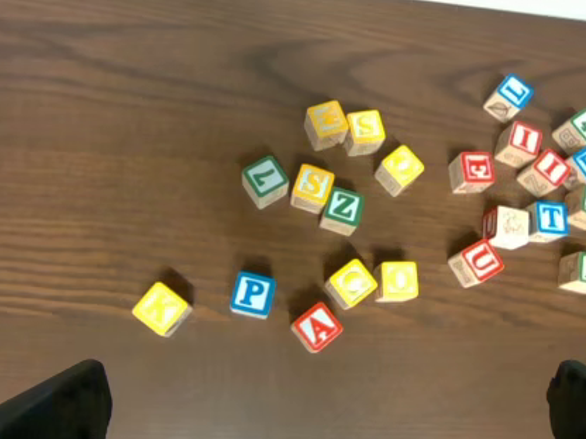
(1) Which piece, left or right, would the yellow cube @ (352, 283) land in if the picture were sliced top to bottom at a point between the block @ (161, 310) and the yellow cube @ (352, 283)?
[A] right
[B] left
Solution: A
(2) On a slide of this picture viewed from its reverse side, which way from the block @ (161, 310) is the yellow cube @ (352, 283), left or right?
[A] right
[B] left
Solution: B
